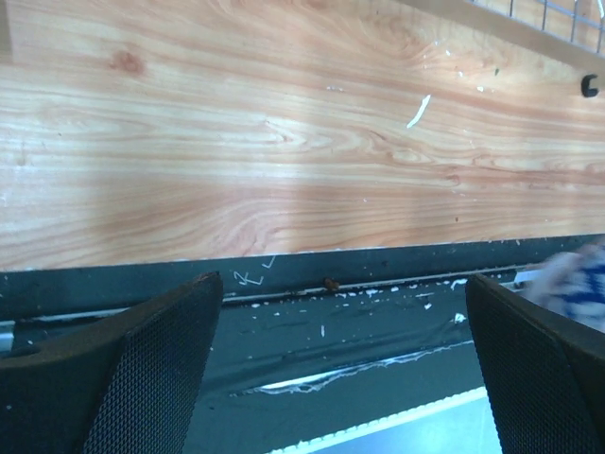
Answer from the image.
point (341,82) observed depth = 29 cm
closer to camera (point (579,237) vs point (425,185)) = Point (425,185)
3D dist point (579,237) to point (1,187) = 53 cm
point (202,173) depth = 26 cm
estimated depth of point (48,323) = 25 cm
point (1,187) depth estimate = 22 cm
lens-to-point (448,191) distance = 35 cm
